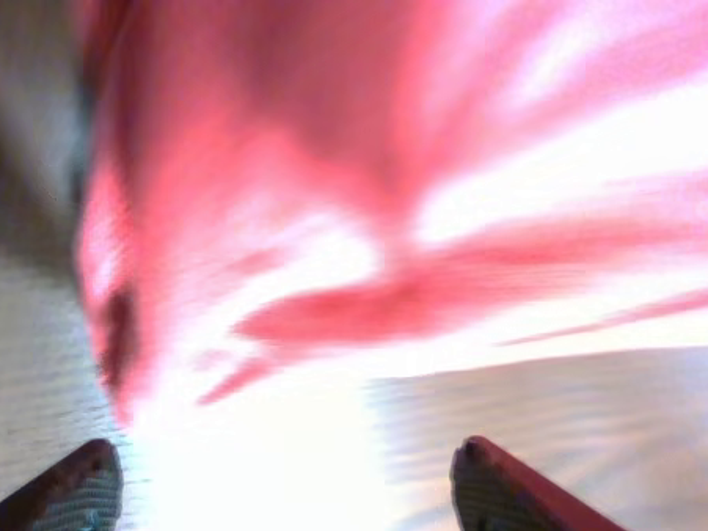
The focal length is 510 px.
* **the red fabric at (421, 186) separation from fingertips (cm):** 7
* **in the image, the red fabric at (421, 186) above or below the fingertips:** above
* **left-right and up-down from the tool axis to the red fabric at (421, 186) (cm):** 3 to the right / 4 up
